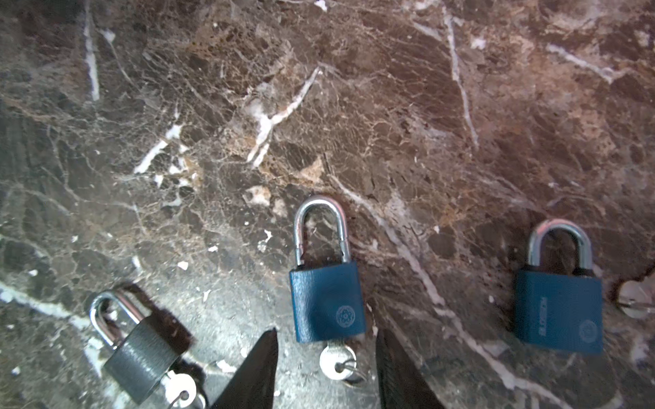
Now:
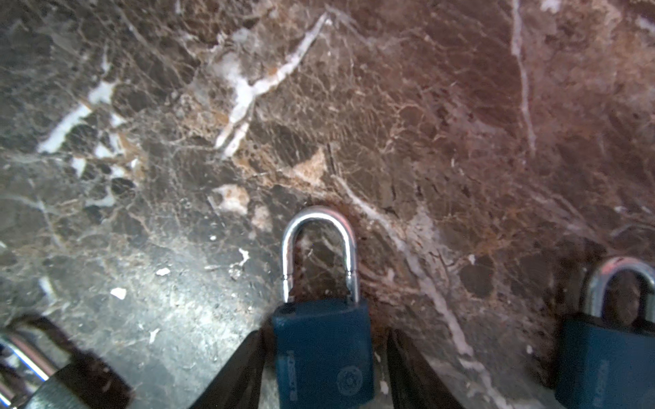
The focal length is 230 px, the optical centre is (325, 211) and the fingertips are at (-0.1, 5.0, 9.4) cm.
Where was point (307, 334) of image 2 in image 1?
[312, 283]
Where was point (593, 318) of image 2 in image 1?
[533, 267]
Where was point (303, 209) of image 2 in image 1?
[308, 198]
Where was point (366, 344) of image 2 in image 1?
[357, 290]
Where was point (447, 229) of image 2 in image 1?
[415, 208]
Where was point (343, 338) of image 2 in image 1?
[339, 286]
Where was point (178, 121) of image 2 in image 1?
[222, 146]
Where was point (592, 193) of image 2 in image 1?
[528, 174]
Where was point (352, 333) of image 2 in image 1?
[345, 281]
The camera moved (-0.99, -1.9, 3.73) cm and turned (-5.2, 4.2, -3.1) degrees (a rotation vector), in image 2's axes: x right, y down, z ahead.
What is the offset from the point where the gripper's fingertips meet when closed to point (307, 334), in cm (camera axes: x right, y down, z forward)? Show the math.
Match in image 1: (312, 283)
Lens distortion: small
Corrected for the turn = (312, 283) rotated by (5.2, -4.2, 3.1) degrees = (292, 260)
Shift in y = 260 − 334 = -74 px
Pixels from centre = 260 − 211 = 49 px
Depth = (focal length × move down − pixels from centre × move ahead) ÷ shift = (230 × (-1.9) − 49 × 3.73) ÷ (-74) = (-437 − 182.77) ÷ (-74) = -619.77 ÷ (-74) = 8.4 cm
Right of the camera ≈ -0.6 cm
Down from the camera ≈ 4.2 cm
From the fingertips = (right, down, depth) − fingertips = (-0.6, 4.2, 8.4) − (-0.1, 5.0, 9.4) = (-0.5, -0.8, -1.0) cm
Between the fingers? maybe
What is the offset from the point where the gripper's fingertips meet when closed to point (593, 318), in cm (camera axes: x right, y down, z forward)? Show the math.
Match in image 1: (533, 267)
Lens distortion: small
Corrected for the turn = (533, 267) rotated by (5.2, -4.2, 3.1) degrees = (498, 252)
Shift in x = 498 − 593 = -95 px
Pixels from centre = 498 − 325 = 173 px
Depth = (focal length × move right − pixels from centre × move ahead) ÷ shift = (230 × (-0.99) − 173 × 3.73) ÷ (-95) = (-227.7 − 645.29) ÷ (-95) = -872.99 ÷ (-95) = 9.2 cm
Right of the camera ≈ 10.8 cm
Down from the camera ≈ 4.0 cm
From the fingertips = (right, down, depth) − fingertips = (10.8, 4.0, 9.2) − (-0.1, 5.0, 9.4) = (10.9, -1.0, -0.2) cm
Between the fingers? no
